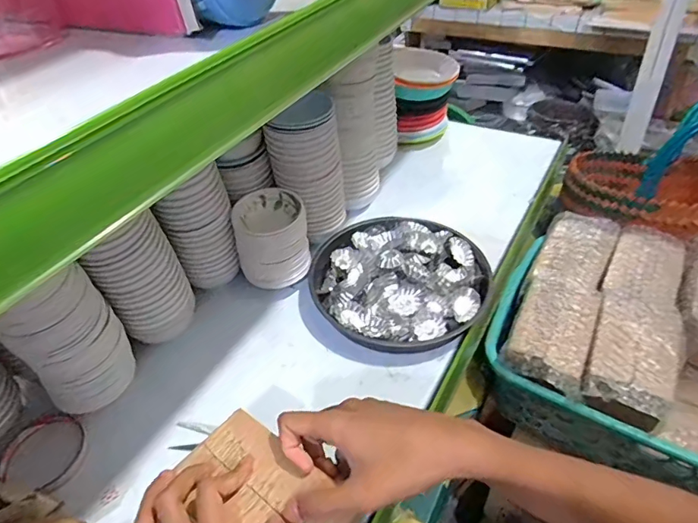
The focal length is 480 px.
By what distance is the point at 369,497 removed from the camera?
31.8 centimetres

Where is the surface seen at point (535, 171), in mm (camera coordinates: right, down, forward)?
(326, -159, 856)

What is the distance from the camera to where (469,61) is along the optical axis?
2294mm

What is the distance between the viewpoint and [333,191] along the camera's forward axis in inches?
25.51

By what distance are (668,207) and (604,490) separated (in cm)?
51.7

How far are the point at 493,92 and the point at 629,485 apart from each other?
2.305 m

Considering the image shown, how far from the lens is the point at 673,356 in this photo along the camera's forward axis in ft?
1.826

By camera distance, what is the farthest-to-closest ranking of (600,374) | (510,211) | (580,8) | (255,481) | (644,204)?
(580,8) → (510,211) → (644,204) → (600,374) → (255,481)

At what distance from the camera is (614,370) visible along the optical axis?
0.551 m

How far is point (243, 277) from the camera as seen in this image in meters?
0.614

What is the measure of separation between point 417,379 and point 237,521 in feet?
0.792

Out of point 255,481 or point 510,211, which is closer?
point 255,481

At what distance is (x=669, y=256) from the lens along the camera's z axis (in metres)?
0.676

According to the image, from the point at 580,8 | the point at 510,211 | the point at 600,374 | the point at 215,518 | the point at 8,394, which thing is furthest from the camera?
the point at 580,8

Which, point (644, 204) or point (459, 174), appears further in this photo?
point (459, 174)

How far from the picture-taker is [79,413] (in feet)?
1.575

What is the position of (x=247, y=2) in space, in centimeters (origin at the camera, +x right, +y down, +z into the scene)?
(-5.8, -14.6, 26.6)

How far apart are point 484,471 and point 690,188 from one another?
84.1 cm

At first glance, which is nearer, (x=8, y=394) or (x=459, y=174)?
(x=8, y=394)

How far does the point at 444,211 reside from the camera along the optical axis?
0.934 meters

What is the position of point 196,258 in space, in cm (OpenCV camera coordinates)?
(-18.6, -0.4, 56.8)

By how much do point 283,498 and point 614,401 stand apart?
382mm

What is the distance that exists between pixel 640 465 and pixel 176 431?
0.551m
